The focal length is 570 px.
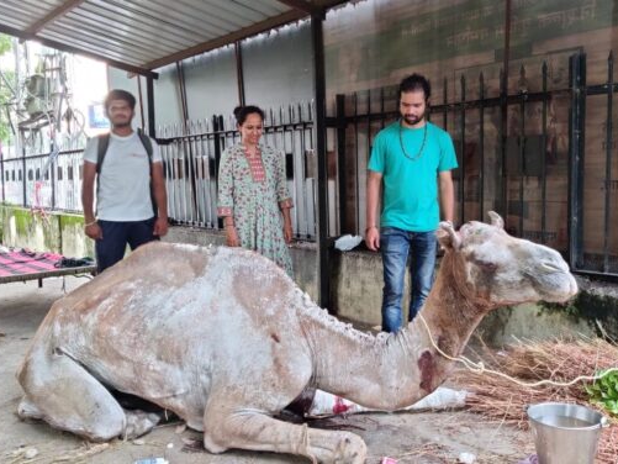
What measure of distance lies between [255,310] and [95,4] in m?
4.99

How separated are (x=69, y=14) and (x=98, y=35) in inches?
25.8

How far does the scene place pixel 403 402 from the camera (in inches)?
112

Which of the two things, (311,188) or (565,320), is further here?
(311,188)

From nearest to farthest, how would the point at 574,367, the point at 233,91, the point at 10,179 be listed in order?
the point at 574,367 < the point at 233,91 < the point at 10,179

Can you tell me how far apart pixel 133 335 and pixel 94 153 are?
221cm

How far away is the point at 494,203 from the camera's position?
17.7 feet

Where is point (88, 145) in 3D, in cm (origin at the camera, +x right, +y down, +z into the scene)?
(-188, -74, 494)

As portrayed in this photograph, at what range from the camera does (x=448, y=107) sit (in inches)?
210

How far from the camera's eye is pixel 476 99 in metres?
5.41

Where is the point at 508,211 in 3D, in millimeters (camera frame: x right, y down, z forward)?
(1865, -190, 5235)

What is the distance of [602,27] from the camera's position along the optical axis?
457cm

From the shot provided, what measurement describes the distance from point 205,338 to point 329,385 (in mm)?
712

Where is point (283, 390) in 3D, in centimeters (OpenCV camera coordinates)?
(-13, 81, 291)

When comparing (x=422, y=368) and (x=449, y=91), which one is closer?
(x=422, y=368)

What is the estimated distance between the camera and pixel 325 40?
712 cm

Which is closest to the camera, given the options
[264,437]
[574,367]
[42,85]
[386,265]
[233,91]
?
[264,437]

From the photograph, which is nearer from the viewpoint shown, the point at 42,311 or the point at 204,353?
the point at 204,353

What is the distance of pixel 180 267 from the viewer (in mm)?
3400

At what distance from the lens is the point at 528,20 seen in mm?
5039

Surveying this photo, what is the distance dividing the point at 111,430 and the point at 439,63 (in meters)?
4.56

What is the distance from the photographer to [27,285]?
28.9 feet

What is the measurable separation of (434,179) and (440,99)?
1.93m
